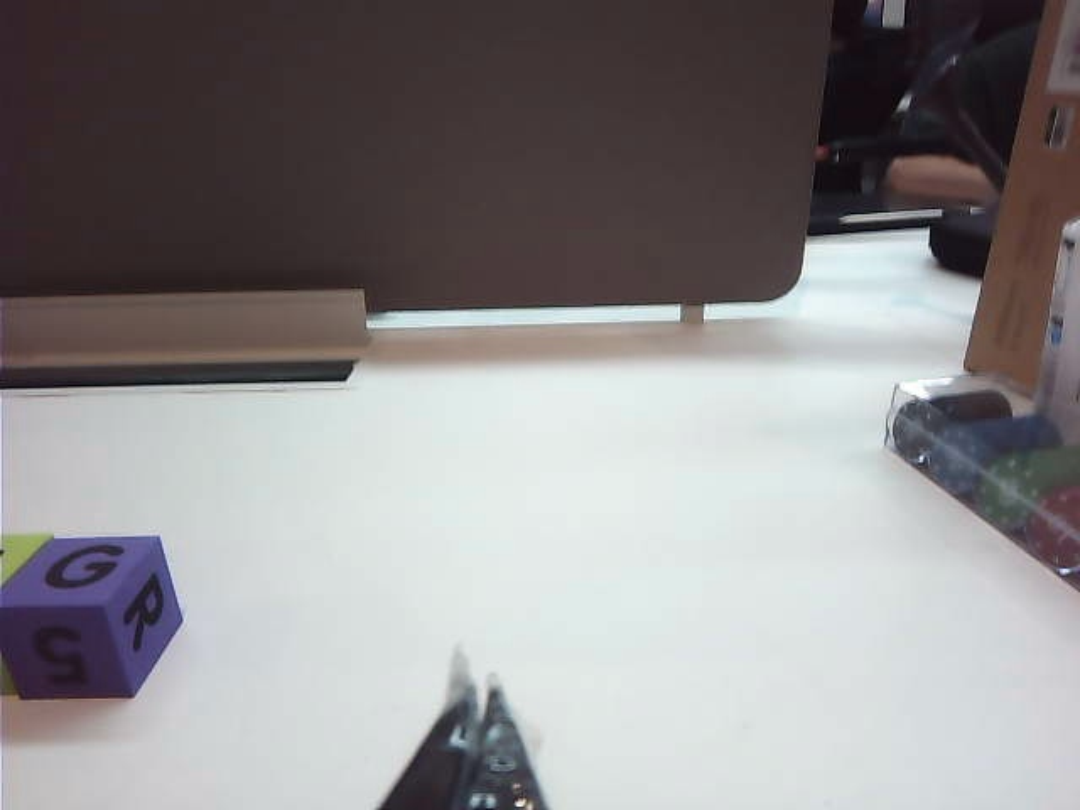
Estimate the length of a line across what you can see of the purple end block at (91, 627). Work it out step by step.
Physical size ≈ 6.9 cm
Edge pixels: (91, 537), (91, 697)
Apparent size = 697 - 537 = 160 px
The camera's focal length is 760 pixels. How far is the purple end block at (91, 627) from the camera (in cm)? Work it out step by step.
Depth = focal length · physical size / apparent size = 760 · 6.9 / 160 = 32.8 cm
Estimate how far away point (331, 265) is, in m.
0.730
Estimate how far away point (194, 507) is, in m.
0.476
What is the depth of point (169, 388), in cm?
65.2
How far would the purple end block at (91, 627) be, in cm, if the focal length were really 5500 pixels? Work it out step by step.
Depth = focal length · physical size / apparent size = 5500 · 6.9 / 160 = 237.2 cm
